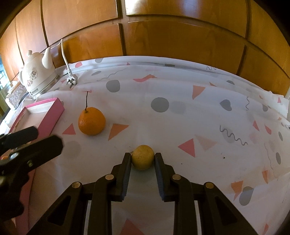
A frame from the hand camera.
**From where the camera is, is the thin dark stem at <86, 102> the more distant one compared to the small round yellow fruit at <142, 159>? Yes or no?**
Yes

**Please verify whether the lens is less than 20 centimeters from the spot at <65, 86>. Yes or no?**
No

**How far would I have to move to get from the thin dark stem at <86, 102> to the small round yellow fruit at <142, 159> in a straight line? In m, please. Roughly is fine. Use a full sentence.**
The distance from the thin dark stem at <86, 102> to the small round yellow fruit at <142, 159> is 0.15 meters.

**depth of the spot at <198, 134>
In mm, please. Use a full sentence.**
The spot at <198, 134> lies at roughly 145 millimeters from the camera.

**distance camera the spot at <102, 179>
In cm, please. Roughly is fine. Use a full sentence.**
The camera is separated from the spot at <102, 179> by 7 centimeters.

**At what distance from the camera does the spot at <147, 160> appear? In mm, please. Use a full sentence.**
Along the camera's viewing axis, the spot at <147, 160> is 110 millimeters out.

